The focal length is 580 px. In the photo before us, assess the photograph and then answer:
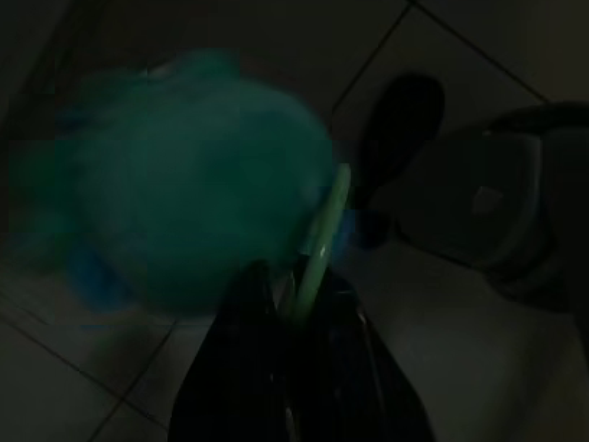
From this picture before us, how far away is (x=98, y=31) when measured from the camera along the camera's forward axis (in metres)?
0.58

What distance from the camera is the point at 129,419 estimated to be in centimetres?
67.7

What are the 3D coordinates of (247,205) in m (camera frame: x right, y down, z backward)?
(-0.009, -0.003, -0.116)

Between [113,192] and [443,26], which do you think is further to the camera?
[443,26]

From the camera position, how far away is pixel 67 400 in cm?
67.5

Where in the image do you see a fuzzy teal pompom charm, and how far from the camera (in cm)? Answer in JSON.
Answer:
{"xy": [175, 182], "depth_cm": 11.9}

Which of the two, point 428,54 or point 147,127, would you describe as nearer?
point 147,127

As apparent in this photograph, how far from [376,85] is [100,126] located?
51.5cm

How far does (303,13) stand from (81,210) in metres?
0.52

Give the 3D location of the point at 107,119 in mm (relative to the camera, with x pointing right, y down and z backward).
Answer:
(-41, -22, -124)

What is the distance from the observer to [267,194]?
0.12 m

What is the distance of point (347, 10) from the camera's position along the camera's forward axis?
0.59m

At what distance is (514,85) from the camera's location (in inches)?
24.07

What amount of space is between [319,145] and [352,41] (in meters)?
0.51

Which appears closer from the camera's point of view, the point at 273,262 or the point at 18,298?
the point at 273,262

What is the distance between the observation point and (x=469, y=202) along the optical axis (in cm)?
29.9

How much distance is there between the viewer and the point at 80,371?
663 mm

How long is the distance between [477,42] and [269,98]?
0.54m
